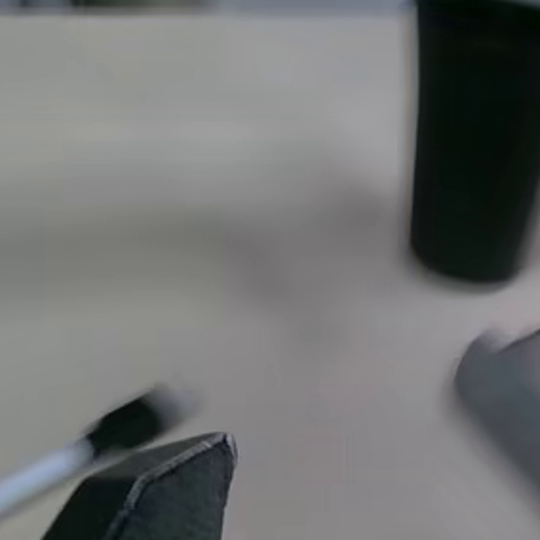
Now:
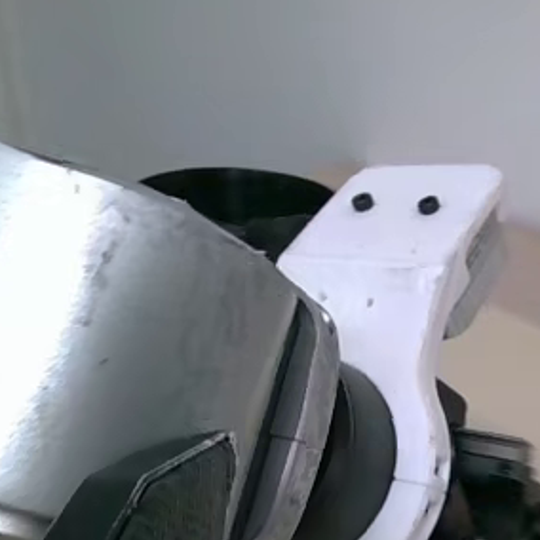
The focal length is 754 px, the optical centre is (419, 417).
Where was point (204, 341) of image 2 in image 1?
moved
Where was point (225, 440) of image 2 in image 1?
on the gripper
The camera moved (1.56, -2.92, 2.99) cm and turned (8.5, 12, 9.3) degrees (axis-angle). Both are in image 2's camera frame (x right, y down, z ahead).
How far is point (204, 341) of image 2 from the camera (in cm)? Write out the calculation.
Same point in image 1: it moved, so can't triangulate
Estimated depth ≈ 11.0 cm
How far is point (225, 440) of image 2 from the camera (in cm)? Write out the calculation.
Same point in image 1: it moves with the camera, so can't triangulate
Estimated depth ≈ 9.5 cm
